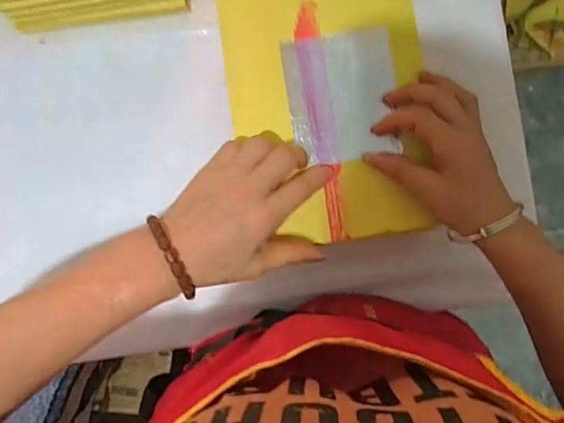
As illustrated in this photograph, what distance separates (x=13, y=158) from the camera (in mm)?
466

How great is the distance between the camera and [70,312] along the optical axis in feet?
0.932

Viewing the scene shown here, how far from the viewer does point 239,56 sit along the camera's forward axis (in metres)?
0.363

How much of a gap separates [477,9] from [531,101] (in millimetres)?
1123

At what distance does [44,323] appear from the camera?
0.919 feet

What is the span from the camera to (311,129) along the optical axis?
0.365 metres

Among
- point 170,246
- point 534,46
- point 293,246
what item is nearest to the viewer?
point 170,246

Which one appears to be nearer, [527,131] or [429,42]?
[429,42]

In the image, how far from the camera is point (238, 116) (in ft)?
1.203

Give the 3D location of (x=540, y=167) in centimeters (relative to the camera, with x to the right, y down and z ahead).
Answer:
(77.8, -13.3, 132.6)

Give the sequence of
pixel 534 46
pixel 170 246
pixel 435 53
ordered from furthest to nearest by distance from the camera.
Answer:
pixel 534 46
pixel 435 53
pixel 170 246

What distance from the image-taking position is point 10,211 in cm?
47.3

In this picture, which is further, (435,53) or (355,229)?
(435,53)

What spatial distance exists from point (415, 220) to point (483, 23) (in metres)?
0.226

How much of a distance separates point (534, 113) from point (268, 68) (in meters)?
1.318

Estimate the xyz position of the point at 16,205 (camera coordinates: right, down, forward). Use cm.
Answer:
(-26.4, -0.7, 47.4)

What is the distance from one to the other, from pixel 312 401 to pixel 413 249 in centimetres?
30.6

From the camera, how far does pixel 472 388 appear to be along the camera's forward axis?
0.636 feet

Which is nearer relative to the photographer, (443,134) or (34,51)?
(443,134)

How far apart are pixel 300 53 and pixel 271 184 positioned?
0.124 metres

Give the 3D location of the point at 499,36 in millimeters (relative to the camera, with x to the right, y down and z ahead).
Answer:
(213, -170, 428)

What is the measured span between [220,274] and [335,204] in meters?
0.108

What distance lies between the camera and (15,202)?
47.4 centimetres
